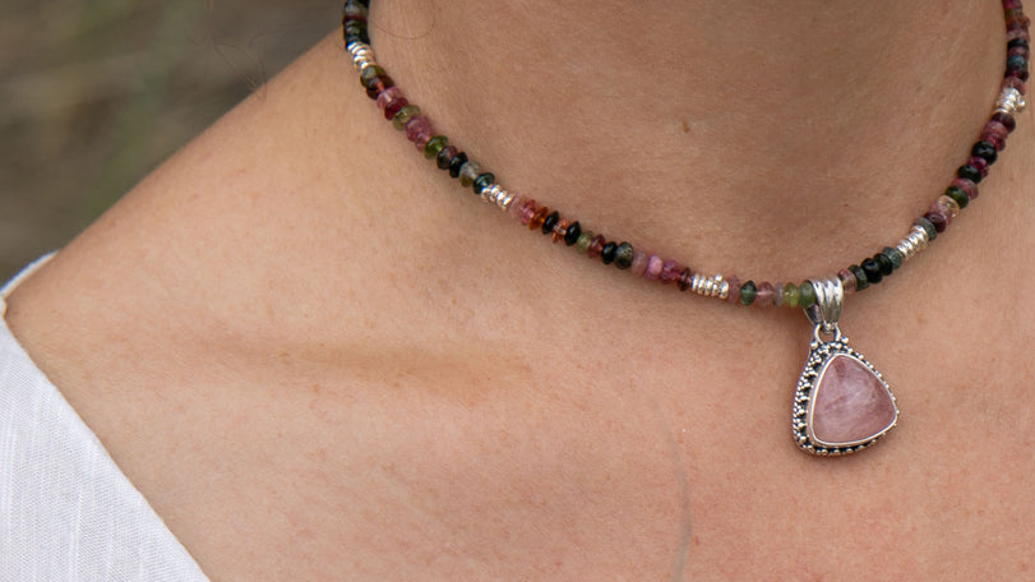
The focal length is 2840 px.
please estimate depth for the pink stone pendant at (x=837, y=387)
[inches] 19.7 in
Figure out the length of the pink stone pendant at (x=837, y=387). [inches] 1.2 in
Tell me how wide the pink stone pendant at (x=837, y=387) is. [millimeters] 16 mm
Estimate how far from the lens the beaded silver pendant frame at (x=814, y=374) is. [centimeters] 50.0 cm
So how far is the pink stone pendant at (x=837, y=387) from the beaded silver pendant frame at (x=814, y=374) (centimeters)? 0.5 cm
